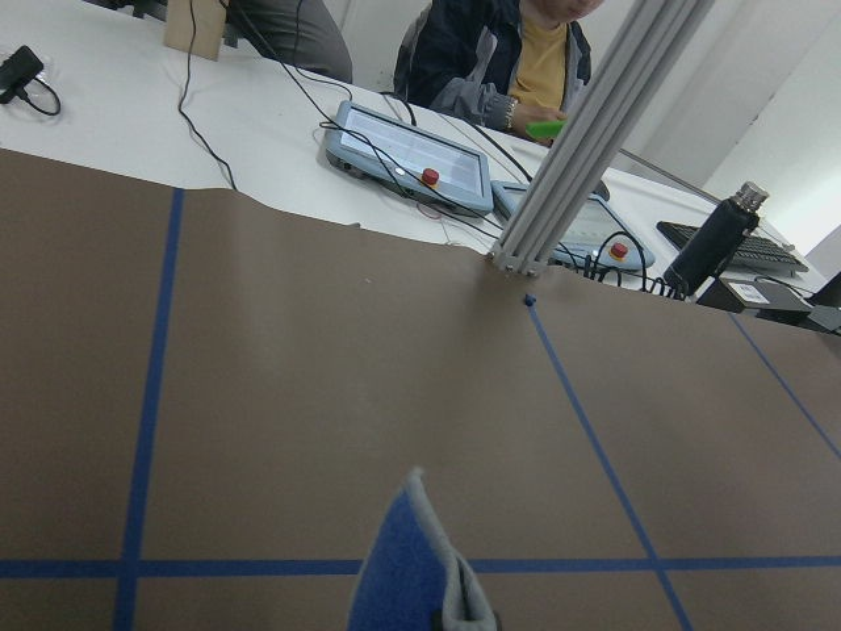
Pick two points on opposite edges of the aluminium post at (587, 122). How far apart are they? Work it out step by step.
Actual span ≈ 6.9 cm
Edge pixels: (569, 110), (621, 144)
Span in pixels = √((621 - 569)² + (144 - 110)²) = 62 px
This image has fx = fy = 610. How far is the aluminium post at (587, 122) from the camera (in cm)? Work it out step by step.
Distance from the camera = focal length × actual span / span in pixels = 610 × 6.9 / 62 = 67.9 cm
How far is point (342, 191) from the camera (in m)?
0.958
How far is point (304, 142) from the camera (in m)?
1.028
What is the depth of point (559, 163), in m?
0.659
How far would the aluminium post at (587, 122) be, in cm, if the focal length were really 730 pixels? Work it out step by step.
Distance from the camera = focal length × actual span / span in pixels = 730 × 6.9 / 62 = 81.2 cm
